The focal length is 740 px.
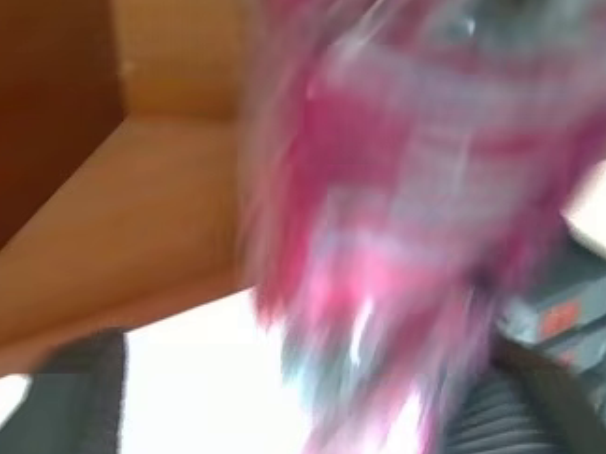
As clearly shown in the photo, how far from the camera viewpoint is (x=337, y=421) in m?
0.081

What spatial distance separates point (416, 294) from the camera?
74 millimetres

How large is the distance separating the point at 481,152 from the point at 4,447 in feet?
0.177

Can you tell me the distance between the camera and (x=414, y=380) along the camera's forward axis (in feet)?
0.258

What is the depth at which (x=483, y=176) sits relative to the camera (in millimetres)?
71

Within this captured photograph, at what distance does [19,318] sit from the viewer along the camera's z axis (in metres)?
0.214

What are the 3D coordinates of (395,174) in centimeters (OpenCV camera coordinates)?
(0.8, -0.5, 7.1)

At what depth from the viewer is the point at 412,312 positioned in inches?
2.96

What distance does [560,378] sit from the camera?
0.083m

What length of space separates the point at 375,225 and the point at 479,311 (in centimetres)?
1.4

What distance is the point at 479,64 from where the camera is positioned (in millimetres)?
68

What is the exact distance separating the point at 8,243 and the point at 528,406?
0.203m

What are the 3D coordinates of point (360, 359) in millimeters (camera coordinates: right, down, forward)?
(6, 14, 77)

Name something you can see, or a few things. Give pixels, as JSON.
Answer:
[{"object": "book", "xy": [431, 116]}]
